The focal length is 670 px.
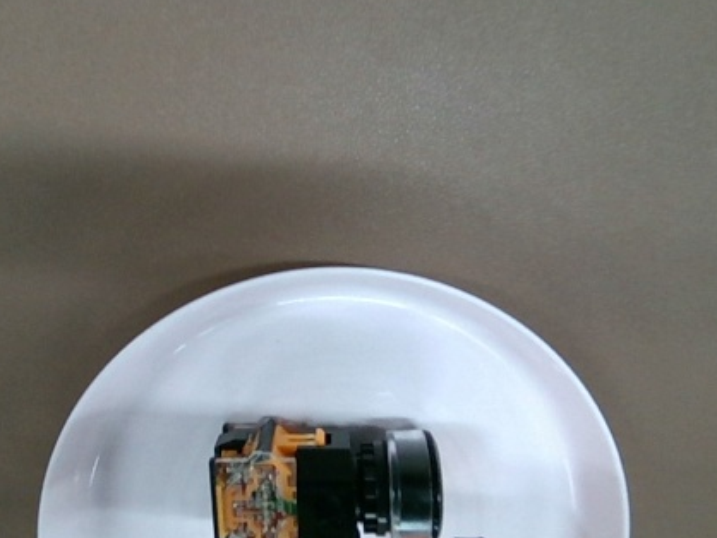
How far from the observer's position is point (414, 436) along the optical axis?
0.201 m

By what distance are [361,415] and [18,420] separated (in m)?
0.111

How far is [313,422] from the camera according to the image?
0.692 ft

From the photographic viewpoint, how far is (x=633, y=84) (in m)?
0.207

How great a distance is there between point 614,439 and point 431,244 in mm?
93

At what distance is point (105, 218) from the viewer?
7.74 inches

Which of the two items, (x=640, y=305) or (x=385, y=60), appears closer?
(x=385, y=60)

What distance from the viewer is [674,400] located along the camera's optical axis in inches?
8.90

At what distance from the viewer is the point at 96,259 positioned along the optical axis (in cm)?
19.8

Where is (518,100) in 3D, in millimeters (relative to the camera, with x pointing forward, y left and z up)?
(204, -47, 50)

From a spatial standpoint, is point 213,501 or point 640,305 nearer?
point 213,501

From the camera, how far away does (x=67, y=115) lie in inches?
7.49

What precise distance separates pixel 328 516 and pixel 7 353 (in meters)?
0.112

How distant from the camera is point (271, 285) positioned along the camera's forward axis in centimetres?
19.0

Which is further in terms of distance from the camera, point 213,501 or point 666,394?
point 666,394

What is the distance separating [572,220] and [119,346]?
0.147 meters

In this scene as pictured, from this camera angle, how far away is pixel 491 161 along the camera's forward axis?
0.677ft

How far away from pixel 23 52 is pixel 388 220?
0.384 feet

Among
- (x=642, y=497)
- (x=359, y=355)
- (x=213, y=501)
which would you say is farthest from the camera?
(x=642, y=497)

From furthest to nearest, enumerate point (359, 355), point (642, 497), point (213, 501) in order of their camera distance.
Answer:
point (642, 497) > point (359, 355) > point (213, 501)

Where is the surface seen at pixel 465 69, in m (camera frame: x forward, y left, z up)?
(0.201, -0.031, 0.058)

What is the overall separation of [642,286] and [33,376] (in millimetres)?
196

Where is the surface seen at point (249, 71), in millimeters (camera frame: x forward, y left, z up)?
(194, 32, 57)
